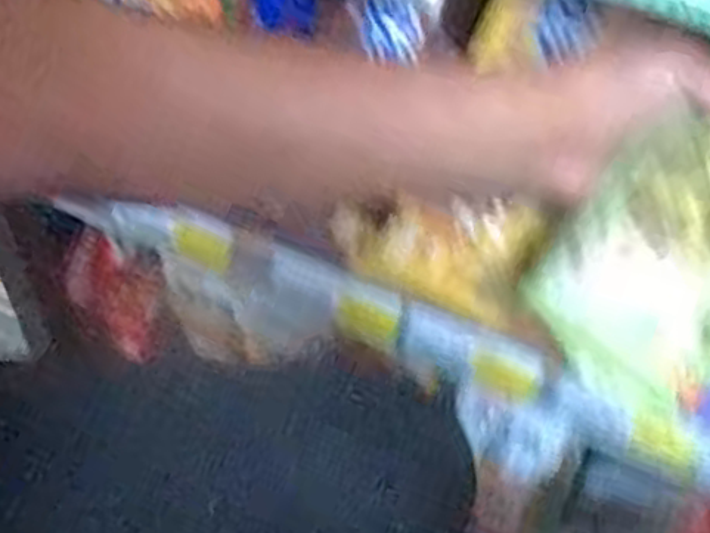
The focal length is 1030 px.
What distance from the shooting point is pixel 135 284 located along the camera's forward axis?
2.576 ft

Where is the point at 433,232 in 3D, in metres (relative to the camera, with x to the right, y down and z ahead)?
(0.041, -0.018, 0.551)

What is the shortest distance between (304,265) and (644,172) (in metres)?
0.227

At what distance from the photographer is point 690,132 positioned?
16.33 inches

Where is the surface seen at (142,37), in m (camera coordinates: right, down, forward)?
(-0.080, -0.087, 0.386)

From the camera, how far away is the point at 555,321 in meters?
0.451

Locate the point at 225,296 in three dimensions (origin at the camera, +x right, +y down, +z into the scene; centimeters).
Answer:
(-9.5, 2.2, 74.9)

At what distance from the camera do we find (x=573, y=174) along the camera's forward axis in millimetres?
425

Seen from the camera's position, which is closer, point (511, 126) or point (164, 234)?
point (511, 126)

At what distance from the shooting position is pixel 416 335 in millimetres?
595

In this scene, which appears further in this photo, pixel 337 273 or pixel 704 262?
pixel 337 273

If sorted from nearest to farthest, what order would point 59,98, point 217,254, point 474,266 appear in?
point 59,98, point 474,266, point 217,254

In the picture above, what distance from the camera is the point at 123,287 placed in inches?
31.19

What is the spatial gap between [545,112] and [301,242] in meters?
0.205

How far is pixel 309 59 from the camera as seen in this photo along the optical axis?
0.403 m

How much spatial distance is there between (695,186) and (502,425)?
0.315 m

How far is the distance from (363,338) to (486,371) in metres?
0.073

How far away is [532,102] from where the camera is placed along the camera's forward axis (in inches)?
16.45

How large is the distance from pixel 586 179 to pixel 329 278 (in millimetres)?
206

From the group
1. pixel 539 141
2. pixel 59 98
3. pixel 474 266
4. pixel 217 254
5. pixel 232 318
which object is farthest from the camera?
pixel 232 318

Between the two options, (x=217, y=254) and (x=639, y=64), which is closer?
(x=639, y=64)

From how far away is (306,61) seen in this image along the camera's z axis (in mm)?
402

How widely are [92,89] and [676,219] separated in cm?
24.2
